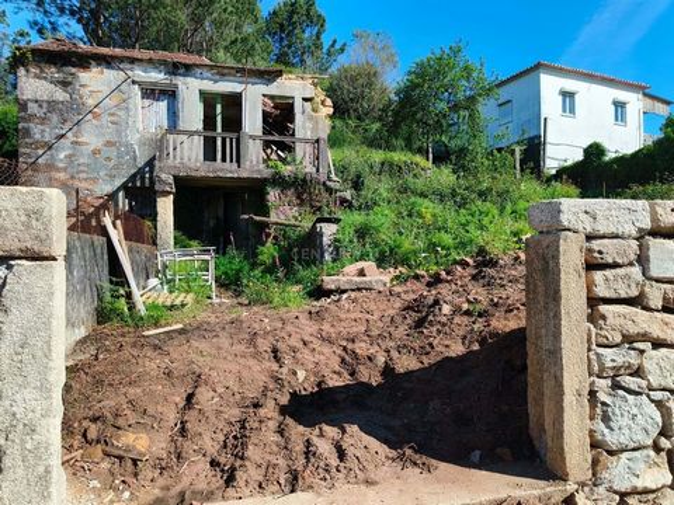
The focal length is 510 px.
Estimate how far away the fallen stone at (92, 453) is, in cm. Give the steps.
Endpoints: (81, 454), (104, 454)
True size ≈ 14.5 cm
Apparent size = 104 - 81 = 23 px
Distance = focal length * true size / apparent size = 510 * 14.5 / 23 = 321.5 cm
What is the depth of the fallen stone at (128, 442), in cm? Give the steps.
Endpoints: (105, 438), (150, 444)
True size ≈ 30.1 cm
Apparent size = sqrt((150 - 105)^2 + (444 - 438)^2) = 45 px
Distance = focal length * true size / apparent size = 510 * 30.1 / 45 = 341.1 cm
